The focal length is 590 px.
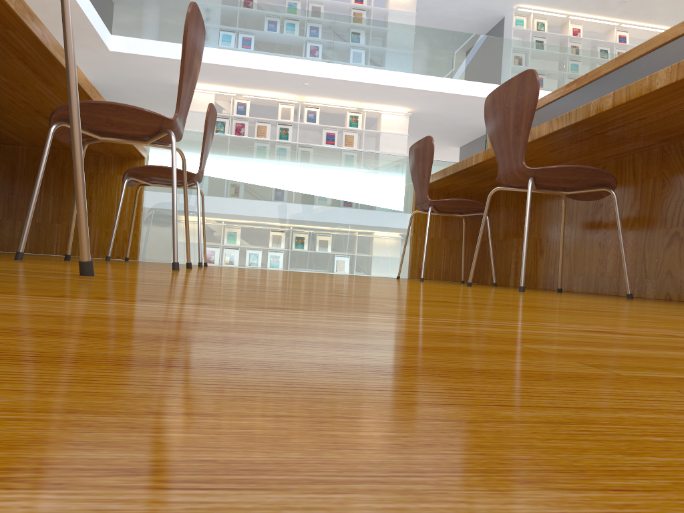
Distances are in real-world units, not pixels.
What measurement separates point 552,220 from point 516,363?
2865 millimetres

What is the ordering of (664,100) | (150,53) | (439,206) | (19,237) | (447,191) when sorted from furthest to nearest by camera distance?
(150,53) > (447,191) > (19,237) > (439,206) > (664,100)

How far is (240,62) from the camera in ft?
27.1

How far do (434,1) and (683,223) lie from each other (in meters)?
9.27

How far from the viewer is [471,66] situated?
8.97 meters

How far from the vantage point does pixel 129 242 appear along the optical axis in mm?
2739

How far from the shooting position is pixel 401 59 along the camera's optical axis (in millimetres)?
8783

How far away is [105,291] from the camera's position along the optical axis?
465mm

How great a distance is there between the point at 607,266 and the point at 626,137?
1.97 feet

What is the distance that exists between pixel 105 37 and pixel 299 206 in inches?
223

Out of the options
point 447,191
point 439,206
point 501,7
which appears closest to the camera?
point 439,206

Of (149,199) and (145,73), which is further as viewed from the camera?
(145,73)

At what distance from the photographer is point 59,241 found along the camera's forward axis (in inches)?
123

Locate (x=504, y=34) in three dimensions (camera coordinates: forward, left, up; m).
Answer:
(10.56, -2.90, 3.96)

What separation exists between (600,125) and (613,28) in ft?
33.9

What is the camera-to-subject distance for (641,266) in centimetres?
224

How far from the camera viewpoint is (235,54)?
825cm

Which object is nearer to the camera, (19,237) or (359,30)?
(19,237)

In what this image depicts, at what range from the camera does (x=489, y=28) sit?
11179 mm

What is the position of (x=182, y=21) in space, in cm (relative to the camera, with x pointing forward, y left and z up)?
(824, 222, 326)

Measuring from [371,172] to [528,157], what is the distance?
130 cm

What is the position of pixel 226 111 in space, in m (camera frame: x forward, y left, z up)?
(9.79, 1.92, 2.39)

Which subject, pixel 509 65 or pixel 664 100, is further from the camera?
pixel 509 65
